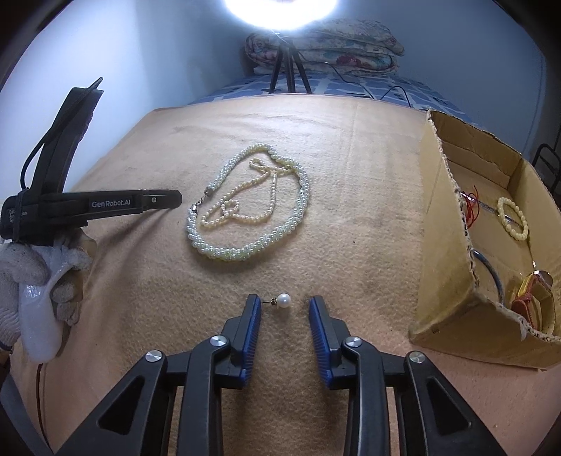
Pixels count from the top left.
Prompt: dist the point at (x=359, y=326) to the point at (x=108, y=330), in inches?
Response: ~7.2 in

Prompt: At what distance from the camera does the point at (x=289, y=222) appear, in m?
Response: ~0.160 m

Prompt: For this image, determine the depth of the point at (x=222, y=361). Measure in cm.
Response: ~6.9 cm

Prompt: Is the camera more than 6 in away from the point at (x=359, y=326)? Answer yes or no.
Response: no

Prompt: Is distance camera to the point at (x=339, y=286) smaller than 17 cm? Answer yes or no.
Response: yes

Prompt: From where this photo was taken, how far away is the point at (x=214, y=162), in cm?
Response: ~24.0 cm

